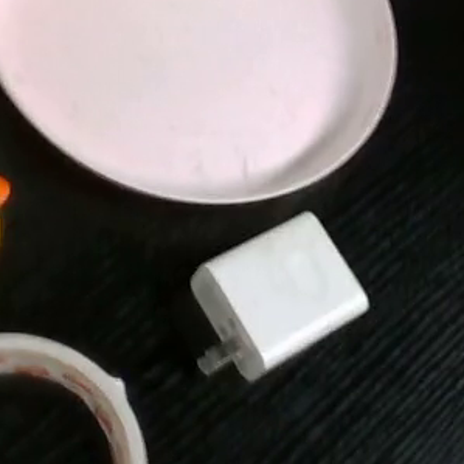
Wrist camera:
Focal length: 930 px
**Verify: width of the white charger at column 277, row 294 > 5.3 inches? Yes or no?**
no

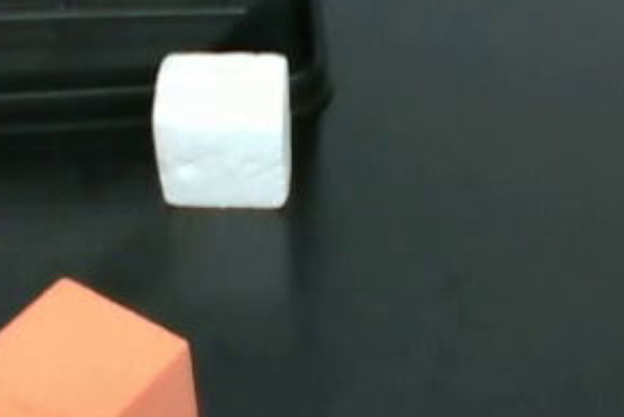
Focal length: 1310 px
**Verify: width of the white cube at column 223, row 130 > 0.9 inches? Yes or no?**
yes

